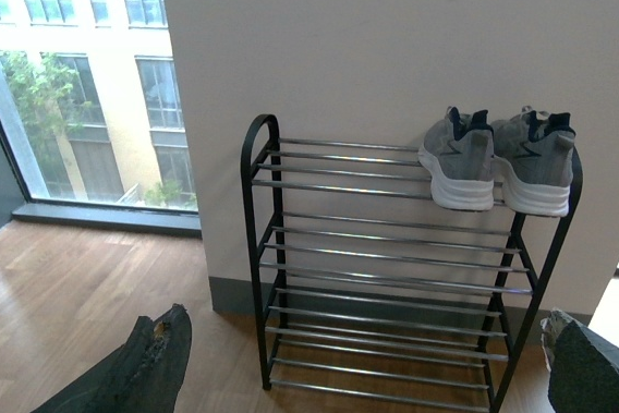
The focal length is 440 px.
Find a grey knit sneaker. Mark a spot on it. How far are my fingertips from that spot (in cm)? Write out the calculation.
Where the fingertips would meet: pixel (361, 320), depth ≈ 10.2 cm
Grey knit sneaker: pixel (457, 146), depth ≈ 57.6 cm
Ahead = object depth - fingertip depth = 57.6 - 10.2 = 47.4 cm
Right of the fingertips ≈ 16.8 cm
Down from the fingertips ≈ -13.1 cm
Distance = √(ahead² + right² + down²) = √(47.4² + 16.8² + (-13.1)²) = 52.0 cm
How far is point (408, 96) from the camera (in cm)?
71.2
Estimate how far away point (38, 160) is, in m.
1.489
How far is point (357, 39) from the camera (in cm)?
67.9
